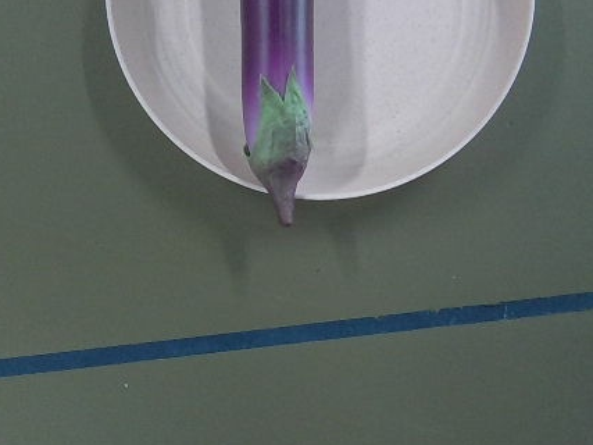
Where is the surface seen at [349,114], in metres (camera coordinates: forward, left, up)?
(0.365, -0.030, 0.061)

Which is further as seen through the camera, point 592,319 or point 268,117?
point 592,319

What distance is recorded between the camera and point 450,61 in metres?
0.365

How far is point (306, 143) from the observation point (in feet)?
1.064

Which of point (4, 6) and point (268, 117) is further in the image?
point (4, 6)

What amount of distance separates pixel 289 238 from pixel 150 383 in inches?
4.42

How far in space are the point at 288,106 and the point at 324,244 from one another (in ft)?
0.284

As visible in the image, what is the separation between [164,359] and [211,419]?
0.139ft

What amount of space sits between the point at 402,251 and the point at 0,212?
22.8 centimetres

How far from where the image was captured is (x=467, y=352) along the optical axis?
0.369m

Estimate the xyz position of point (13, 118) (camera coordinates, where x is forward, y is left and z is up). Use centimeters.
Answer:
(36.1, 16.2, 5.9)

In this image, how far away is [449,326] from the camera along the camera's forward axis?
1.209 feet

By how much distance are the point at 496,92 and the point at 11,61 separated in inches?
10.70

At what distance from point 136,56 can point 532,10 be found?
21.4 cm

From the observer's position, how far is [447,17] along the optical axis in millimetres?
366

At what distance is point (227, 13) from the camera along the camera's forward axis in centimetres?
36.2

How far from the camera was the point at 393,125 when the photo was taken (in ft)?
1.199

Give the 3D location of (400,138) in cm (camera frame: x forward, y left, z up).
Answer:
(36.4, -5.8, 4.7)

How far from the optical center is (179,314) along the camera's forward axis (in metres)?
0.364

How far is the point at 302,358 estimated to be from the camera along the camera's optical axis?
36.6 centimetres
